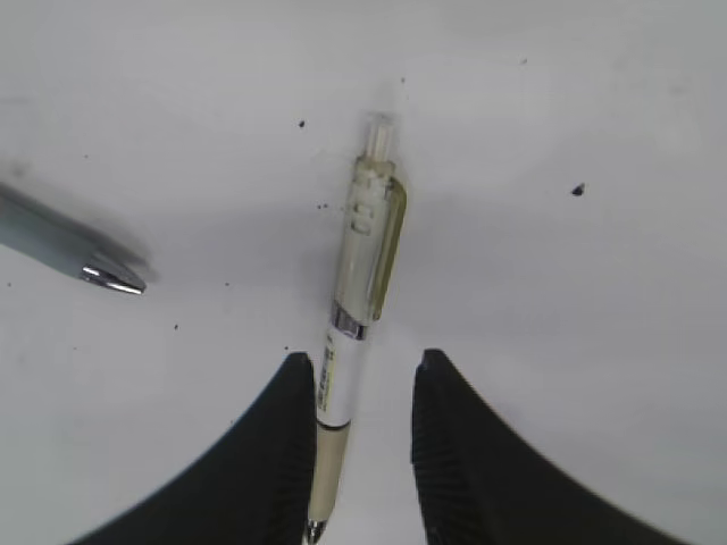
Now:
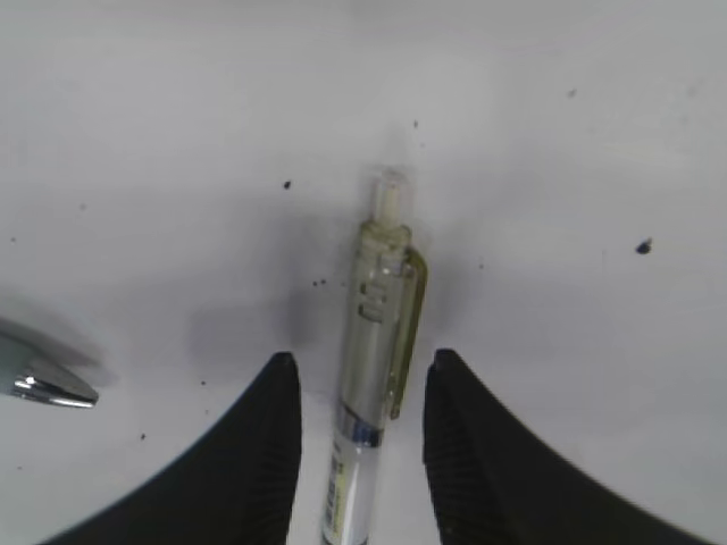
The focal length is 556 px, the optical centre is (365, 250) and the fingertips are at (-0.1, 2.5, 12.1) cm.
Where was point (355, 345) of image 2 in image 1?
[347, 254]
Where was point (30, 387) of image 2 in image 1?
[94, 273]
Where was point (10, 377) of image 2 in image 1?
[79, 265]
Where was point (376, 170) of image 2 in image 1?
[370, 115]
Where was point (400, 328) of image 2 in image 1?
[383, 244]
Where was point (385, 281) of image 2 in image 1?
[373, 202]
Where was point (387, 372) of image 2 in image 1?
[372, 278]
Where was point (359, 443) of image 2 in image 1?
[347, 334]
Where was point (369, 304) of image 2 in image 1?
[360, 221]
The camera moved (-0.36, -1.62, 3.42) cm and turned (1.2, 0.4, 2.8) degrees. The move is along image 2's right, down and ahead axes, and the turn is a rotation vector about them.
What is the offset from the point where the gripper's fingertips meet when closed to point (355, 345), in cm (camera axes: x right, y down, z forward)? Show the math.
Match in image 1: (347, 254)
Lens distortion: small
Corrected for the turn = (347, 254) rotated by (-1.2, -0.4, -2.8) degrees = (344, 267)
Parallax in y = 267 - 345 = -78 px
Pixels from centre = 267 - 250 = 17 px
Depth = (focal length * move down - pixels from centre * move ahead) / parallax = (556 * (-1.62) - 17 * 3.42) / (-78) = (-900.72 - 58.14) / (-78) = -958.86 / (-78) = 12.3 cm
Right of the camera = (x - centre x) * depth / focal length = (355 - 365) * 12.3 / 556 = -0.2 cm
Down from the camera = (y - centre y) * depth / focal length = (345 - 250) * 12.3 / 556 = 2.1 cm
Offset = (right, down, depth) - fingertips = (-0.2, 2.1, 12.3) - (-0.1, 2.5, 12.1) = (-0.1, -0.4, 0.2) cm
Is that point where the fingertips would close? yes
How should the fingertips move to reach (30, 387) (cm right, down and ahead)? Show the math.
Match in image 1: (94, 273)
Lens distortion: small
Corrected for the turn = (94, 273) rotated by (-1.2, -0.4, -2.8) degrees = (91, 298)
Parallax in y = 298 - 387 = -89 px
Pixels from centre = 298 - 250 = 48 px
Depth = (focal length * move down - pixels from centre * move ahead) / parallax = (556 * (-1.62) - 48 * 3.42) / (-89) = (-900.72 - 164.16) / (-89) = -1064.88 / (-89) = 12.0 cm
Right of the camera = (x - centre x) * depth / focal length = (30 - 365) * 12.0 / 556 = -7.2 cm
Down from the camera = (y - centre y) * depth / focal length = (387 - 250) * 12.0 / 556 = 3.0 cm
Offset = (right, down, depth) - fingertips = (-7.2, 3.0, 12.0) - (-0.1, 2.5, 12.1) = (-7.1, 0.5, -0.1) cm
Is that point where the fingertips would close? no
